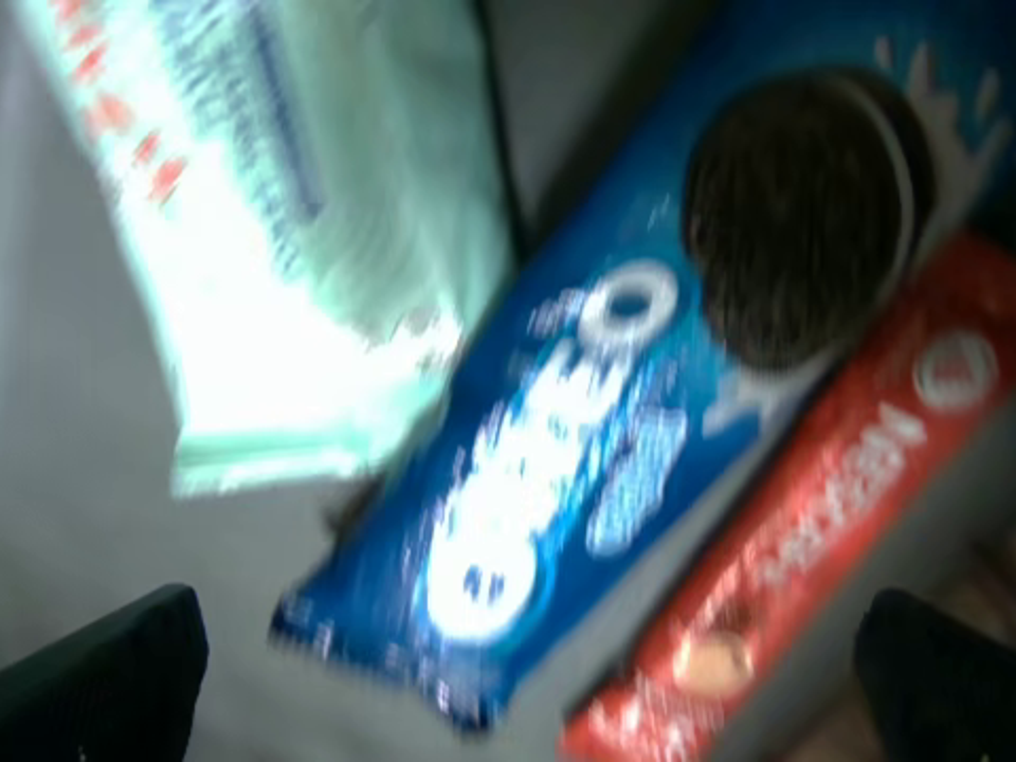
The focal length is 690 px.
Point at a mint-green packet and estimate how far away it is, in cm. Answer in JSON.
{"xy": [282, 119], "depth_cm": 11.3}
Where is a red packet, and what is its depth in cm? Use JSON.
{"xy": [978, 320], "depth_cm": 11.9}
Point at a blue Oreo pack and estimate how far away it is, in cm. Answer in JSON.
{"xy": [608, 413], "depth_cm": 12.0}
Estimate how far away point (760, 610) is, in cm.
15.0
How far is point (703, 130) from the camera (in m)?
0.104
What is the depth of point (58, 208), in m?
0.149
